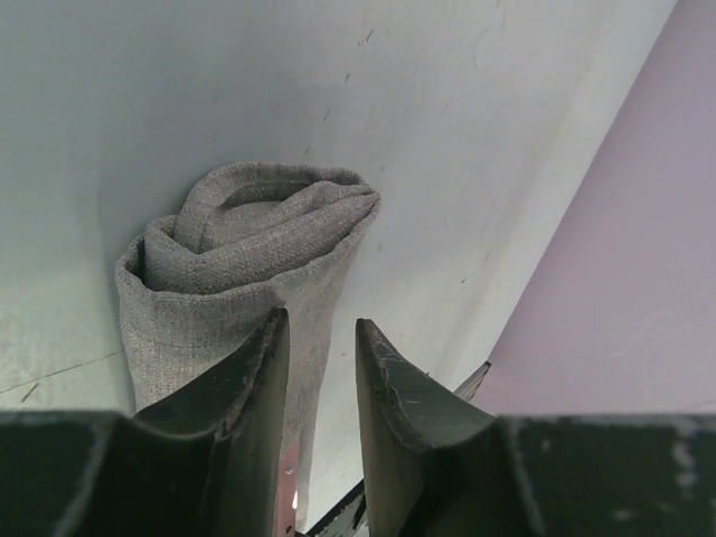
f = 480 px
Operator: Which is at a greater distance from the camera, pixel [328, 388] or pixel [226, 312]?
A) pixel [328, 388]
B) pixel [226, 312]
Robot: A) pixel [328, 388]
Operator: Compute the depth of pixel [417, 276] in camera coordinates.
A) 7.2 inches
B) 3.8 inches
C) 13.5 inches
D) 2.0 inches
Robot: C) 13.5 inches
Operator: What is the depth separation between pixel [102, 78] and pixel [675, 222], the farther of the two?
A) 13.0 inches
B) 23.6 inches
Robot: B) 23.6 inches
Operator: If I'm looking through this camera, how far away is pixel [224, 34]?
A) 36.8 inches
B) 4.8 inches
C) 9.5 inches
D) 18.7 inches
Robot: B) 4.8 inches
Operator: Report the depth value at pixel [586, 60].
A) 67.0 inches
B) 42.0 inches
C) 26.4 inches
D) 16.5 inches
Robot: D) 16.5 inches
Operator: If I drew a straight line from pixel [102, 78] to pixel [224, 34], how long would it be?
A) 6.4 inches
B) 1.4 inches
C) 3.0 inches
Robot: B) 1.4 inches
